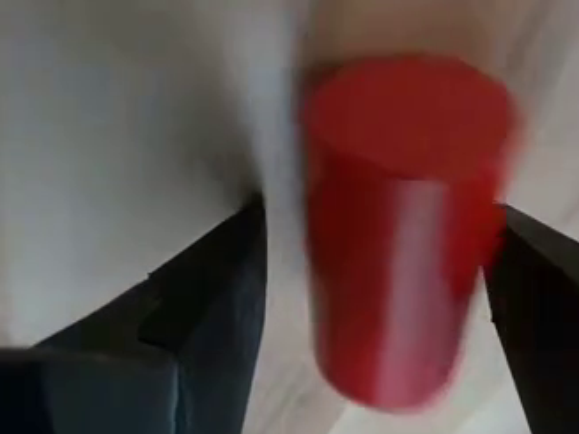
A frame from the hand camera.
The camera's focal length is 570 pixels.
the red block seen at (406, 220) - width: 1.2 inches
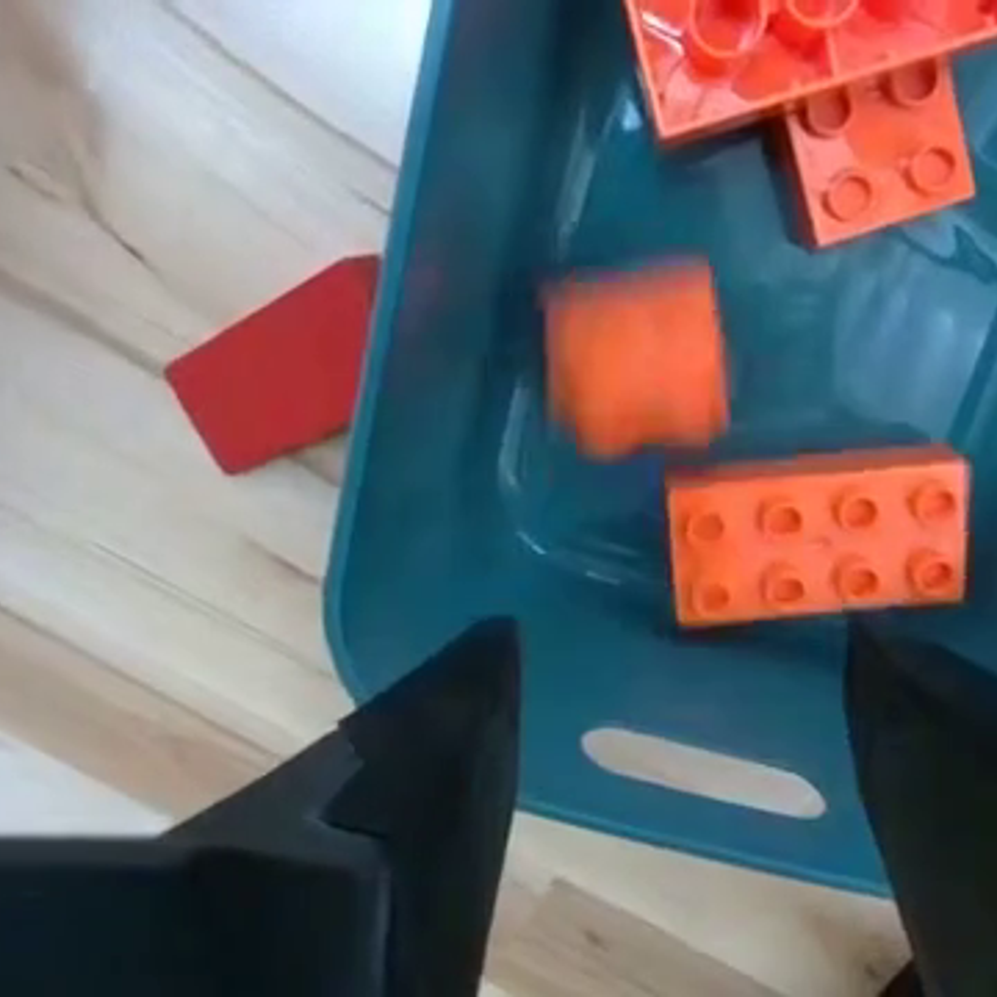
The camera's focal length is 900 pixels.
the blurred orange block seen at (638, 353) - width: 1.4 inches
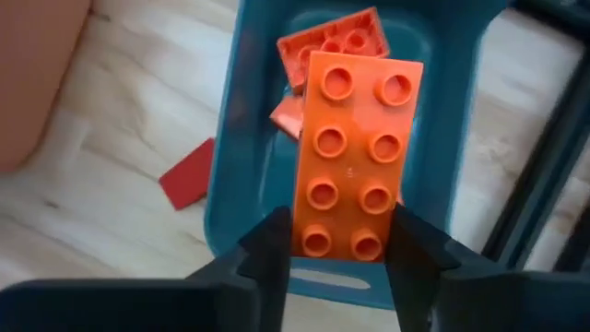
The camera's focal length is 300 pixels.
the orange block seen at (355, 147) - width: 1.2 inches
